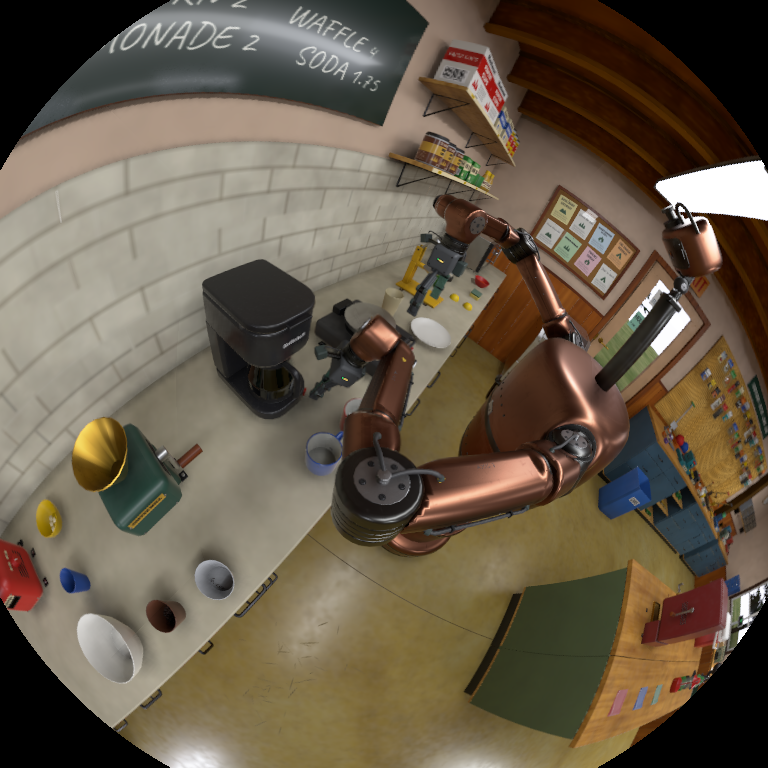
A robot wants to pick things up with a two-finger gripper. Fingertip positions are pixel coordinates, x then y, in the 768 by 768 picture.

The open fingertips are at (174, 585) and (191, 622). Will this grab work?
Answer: No

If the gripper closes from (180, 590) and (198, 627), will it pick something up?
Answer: No

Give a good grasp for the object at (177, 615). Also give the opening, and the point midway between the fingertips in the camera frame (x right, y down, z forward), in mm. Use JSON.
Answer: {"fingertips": [[169, 596], [184, 626]], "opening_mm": 67, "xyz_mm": [-399, 439, 256]}

